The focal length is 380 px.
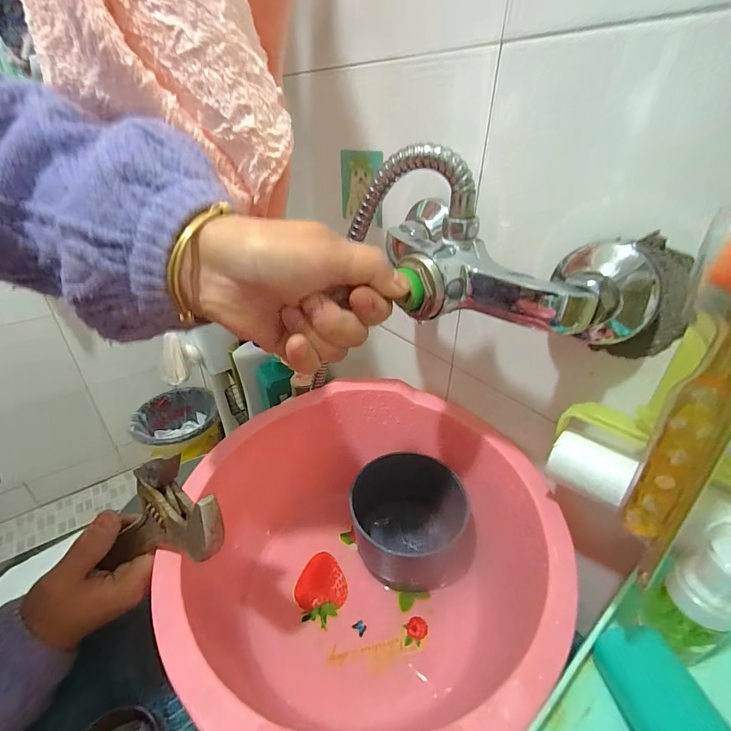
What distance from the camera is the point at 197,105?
0.23 m

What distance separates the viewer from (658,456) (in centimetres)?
14.7

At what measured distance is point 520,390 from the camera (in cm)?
32.8

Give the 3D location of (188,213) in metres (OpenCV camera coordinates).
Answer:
(-0.085, -0.073, 0.184)

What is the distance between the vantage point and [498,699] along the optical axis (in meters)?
0.20

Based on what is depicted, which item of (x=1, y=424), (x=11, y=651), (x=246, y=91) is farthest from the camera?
(x=1, y=424)

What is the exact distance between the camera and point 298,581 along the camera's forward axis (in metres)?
0.36

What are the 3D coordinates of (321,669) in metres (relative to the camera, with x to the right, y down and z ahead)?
(-0.035, 0.238, 0.300)

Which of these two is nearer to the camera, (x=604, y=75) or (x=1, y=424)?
(x=604, y=75)

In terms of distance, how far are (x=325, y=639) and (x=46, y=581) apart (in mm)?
207

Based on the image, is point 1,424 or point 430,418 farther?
point 1,424

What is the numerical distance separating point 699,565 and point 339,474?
30.4 cm

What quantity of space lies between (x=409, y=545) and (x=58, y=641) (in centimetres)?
27.8

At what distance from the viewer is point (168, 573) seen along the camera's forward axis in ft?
0.83

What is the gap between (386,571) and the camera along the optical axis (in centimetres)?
36.0

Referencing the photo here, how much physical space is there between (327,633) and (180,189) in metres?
0.34

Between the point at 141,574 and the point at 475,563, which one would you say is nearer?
the point at 141,574

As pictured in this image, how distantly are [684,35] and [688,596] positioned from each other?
0.28 m

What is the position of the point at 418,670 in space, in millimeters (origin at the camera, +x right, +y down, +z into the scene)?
(41, 237, 296)

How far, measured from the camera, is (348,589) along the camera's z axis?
0.35m

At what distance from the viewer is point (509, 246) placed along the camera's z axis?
0.27 m

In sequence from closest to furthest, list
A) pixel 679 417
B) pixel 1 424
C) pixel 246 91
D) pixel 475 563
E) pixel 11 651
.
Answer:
pixel 679 417
pixel 246 91
pixel 11 651
pixel 475 563
pixel 1 424

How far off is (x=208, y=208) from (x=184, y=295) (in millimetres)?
45
